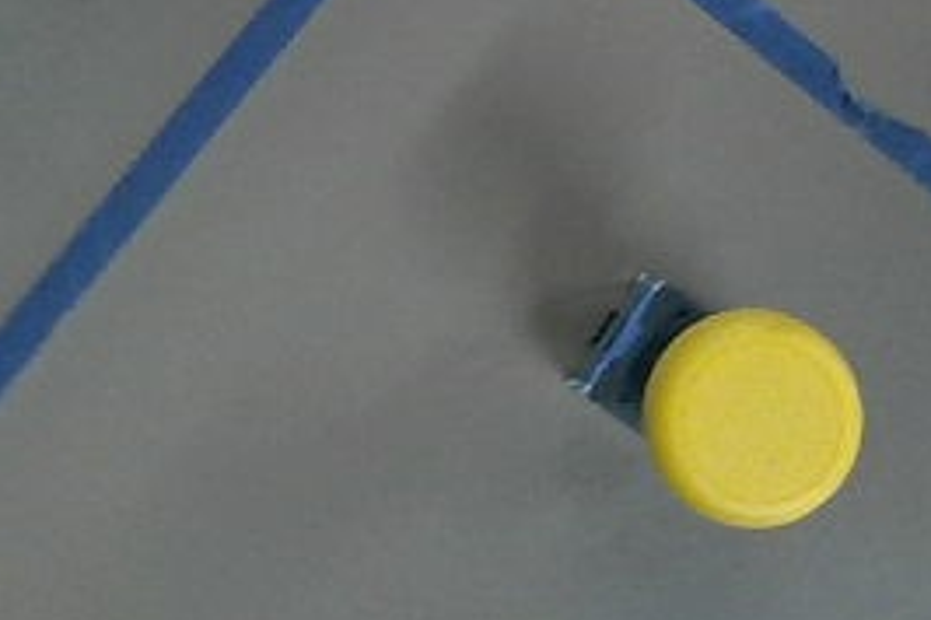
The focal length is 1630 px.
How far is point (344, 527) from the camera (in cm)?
36.2
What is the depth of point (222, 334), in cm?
36.3
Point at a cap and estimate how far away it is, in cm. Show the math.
Pixel: (747, 397)
Endpoints: (675, 339), (831, 495)
Size in pixels = sqrt((831 - 675)^2 + (495 - 339)^2) = 221 px
Real size ≈ 3.9 cm
Distance from the camera = focal length * real size / size in pixels = 1630 * 3.9 / 221 = 28.8 cm
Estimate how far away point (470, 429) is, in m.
0.36
